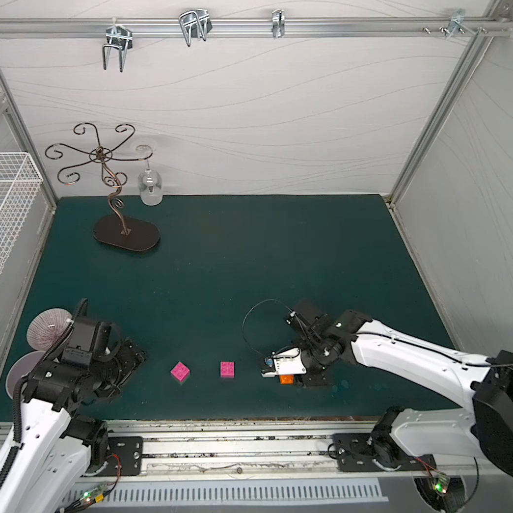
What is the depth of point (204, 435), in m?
0.784
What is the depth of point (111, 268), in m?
1.094
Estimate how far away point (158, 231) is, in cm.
113.1
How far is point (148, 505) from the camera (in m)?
0.702
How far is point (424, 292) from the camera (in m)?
1.023
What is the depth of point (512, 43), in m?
0.811
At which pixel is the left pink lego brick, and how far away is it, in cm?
(180, 372), 82.8 cm
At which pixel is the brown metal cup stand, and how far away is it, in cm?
(118, 231), 111.6 cm
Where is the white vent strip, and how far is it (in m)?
(114, 493), 0.712 m
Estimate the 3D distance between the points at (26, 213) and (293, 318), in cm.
59.1
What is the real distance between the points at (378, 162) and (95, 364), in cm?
102.7
